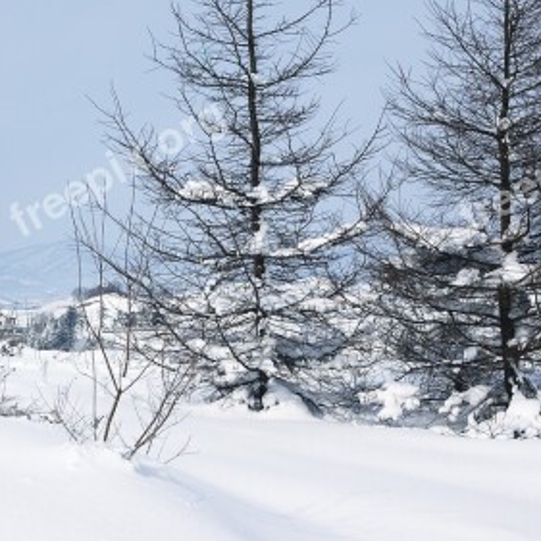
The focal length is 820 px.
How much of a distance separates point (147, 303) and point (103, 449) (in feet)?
21.7

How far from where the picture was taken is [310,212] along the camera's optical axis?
10.9 metres

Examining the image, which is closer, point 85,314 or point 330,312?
point 85,314

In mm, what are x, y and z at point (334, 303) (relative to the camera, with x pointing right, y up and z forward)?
(802, -416, 10791)

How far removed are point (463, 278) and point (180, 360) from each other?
12.7 ft

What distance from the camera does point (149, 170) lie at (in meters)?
10.5

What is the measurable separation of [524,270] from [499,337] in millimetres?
1238

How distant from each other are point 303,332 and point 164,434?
371 cm

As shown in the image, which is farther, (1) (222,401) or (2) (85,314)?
(1) (222,401)

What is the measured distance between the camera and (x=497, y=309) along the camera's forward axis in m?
11.9

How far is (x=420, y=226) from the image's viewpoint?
11557 mm

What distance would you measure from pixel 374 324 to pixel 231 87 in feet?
12.6

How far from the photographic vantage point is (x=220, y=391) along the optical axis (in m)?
11.2

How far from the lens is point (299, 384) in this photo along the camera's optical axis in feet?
36.6

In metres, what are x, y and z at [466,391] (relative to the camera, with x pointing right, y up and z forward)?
(2.66, -1.65, 11.81)

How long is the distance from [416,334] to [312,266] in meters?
1.90

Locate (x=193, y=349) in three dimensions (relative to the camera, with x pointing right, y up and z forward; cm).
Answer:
(-101, -103, 1071)

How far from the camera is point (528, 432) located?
10689 mm

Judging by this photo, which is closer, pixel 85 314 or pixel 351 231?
pixel 85 314

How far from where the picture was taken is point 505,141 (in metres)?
11.4

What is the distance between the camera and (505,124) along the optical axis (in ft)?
37.3
